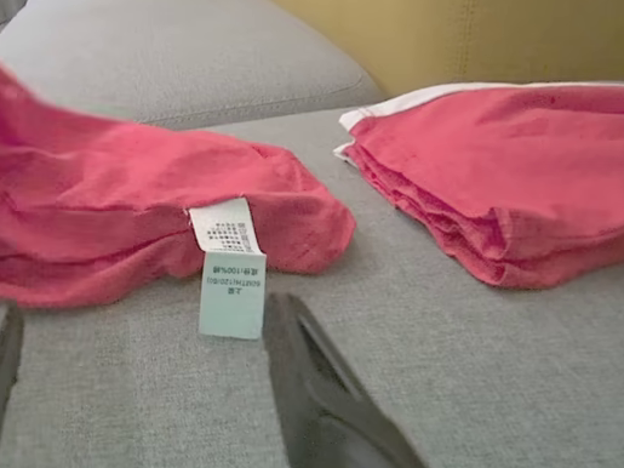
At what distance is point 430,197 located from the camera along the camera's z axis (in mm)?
307

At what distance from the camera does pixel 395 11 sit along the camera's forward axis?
2.342 feet

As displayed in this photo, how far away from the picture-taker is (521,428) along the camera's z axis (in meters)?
0.22

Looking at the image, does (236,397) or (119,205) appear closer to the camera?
(236,397)

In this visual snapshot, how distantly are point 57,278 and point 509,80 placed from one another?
527 mm

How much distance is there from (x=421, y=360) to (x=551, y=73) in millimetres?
500

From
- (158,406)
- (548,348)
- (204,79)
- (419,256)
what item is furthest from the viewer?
(204,79)

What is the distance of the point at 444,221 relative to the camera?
29.9 cm

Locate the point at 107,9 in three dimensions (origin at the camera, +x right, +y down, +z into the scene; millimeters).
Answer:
(-346, -393, 1002)

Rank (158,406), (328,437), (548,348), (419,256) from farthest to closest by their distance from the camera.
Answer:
(419,256), (548,348), (158,406), (328,437)

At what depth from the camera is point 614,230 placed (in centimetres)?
27.4

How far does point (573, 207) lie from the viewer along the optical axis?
0.28 metres

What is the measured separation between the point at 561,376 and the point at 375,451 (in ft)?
0.58

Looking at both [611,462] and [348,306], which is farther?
[348,306]

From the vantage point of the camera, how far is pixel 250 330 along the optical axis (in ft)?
0.79

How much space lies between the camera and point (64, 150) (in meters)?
0.28

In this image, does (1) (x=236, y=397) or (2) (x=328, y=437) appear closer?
(2) (x=328, y=437)

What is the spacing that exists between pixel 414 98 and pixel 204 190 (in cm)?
16.4

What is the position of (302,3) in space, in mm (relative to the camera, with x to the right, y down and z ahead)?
(-20, -386, 1058)

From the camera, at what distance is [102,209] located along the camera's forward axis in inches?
9.94

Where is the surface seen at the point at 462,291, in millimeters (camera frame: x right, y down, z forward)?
(59, 24, 272)

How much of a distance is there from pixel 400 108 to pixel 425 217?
0.309 ft

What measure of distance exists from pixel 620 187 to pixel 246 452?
0.631 feet
